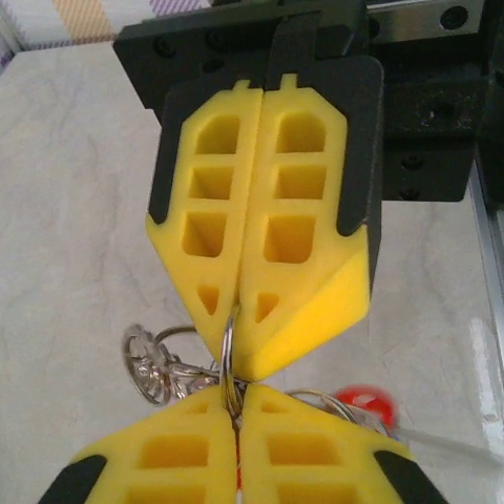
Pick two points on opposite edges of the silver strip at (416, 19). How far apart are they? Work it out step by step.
Actual size ≈ 2.3 cm
Endpoints: (378, 22), (480, 15)
Size in pixels = sqrt((480 - 378)^2 + (22 - 15)^2) = 102 px
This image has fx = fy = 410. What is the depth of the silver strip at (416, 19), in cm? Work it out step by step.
Distance from the camera = focal length * actual size / size in pixels = 410 * 2.3 / 102 = 9.2 cm
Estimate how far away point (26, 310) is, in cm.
42.3
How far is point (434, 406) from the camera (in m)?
0.30
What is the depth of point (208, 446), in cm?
6.8
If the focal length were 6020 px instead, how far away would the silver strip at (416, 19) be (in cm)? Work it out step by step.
Distance from the camera = focal length * actual size / size in pixels = 6020 * 2.3 / 102 = 135.7 cm
